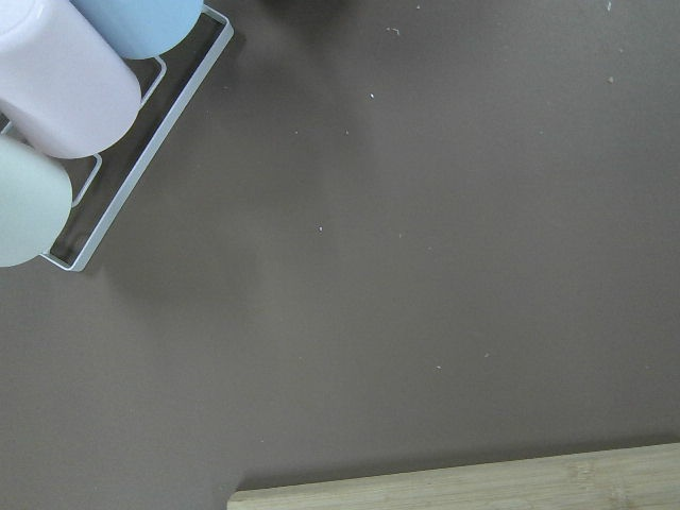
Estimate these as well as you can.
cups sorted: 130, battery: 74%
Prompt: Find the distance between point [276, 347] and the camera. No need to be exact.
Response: 15 inches.

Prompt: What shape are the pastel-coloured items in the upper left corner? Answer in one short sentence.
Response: They are roughly cylindrical with rounded edges.

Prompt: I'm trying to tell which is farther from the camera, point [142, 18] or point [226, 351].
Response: Point [226, 351].

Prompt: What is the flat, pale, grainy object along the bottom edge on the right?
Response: A wooden board

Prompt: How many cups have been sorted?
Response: 130 cups

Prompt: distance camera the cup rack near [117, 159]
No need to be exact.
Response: 15 inches.

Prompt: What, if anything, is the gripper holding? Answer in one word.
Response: Nothing

